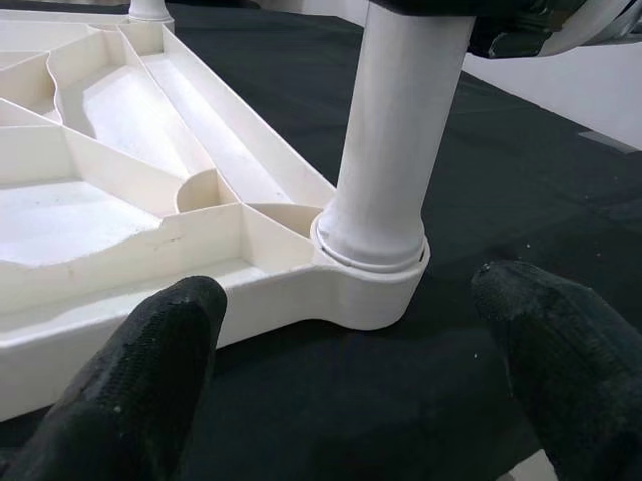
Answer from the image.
Input: Identify whichever of the spot at <461, 252> and the spot at <196, 116> lies farther from the camera. Answer in JSON.
Output: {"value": "spot at <196, 116>"}
Input: Identify whichever of the spot at <266, 417> and the spot at <166, 60> lies farther from the camera. Answer in JSON.
Output: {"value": "spot at <166, 60>"}
Input: Identify whichever of the spot at <287, 168> and the spot at <33, 401> lies farther from the camera. Answer in JSON.
Output: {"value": "spot at <287, 168>"}
Input: If I'm looking through this camera, how far away is the spot at <10, 213> (mm)? Answer in JSON.
Output: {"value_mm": 227}
